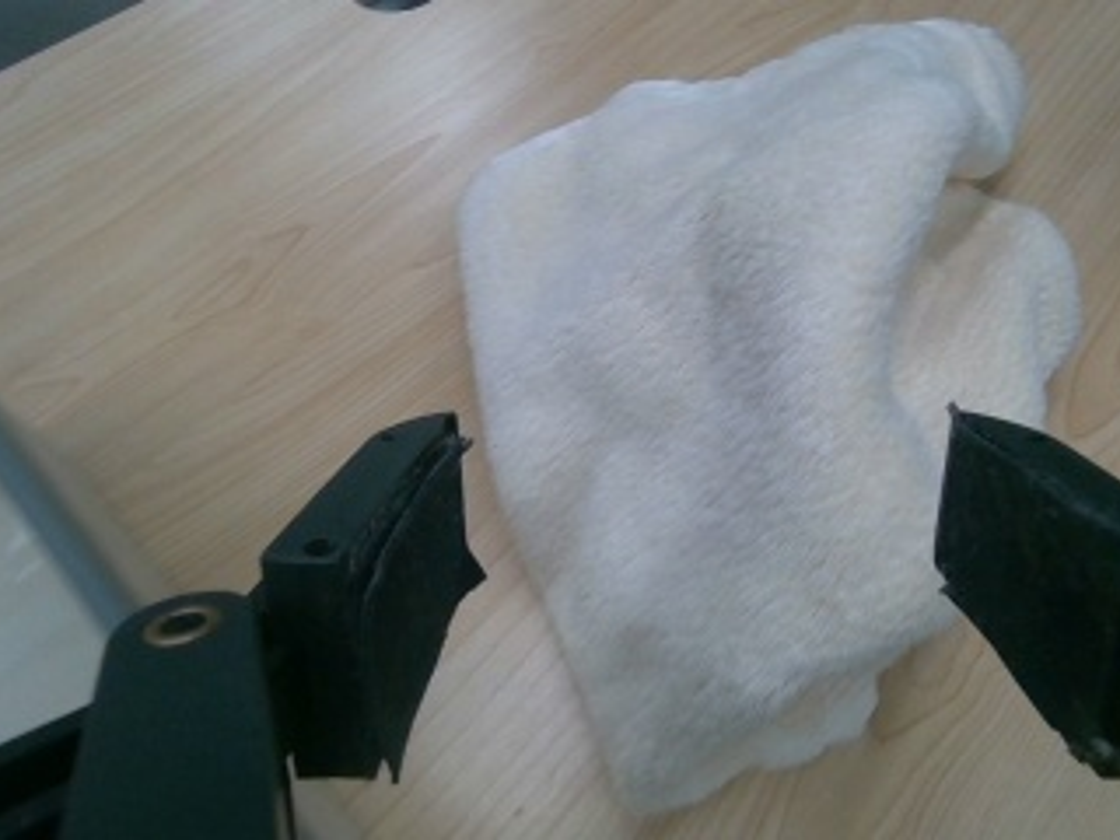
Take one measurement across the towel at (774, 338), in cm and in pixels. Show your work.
True span: about 20.8 cm
Opposite edges: (704, 83), (877, 706)
Span in pixels = sqrt((877 - 704)^2 + (706 - 83)^2) = 647 px
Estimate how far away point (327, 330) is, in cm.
28.0
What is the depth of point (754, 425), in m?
0.18
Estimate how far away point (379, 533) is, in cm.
7.5
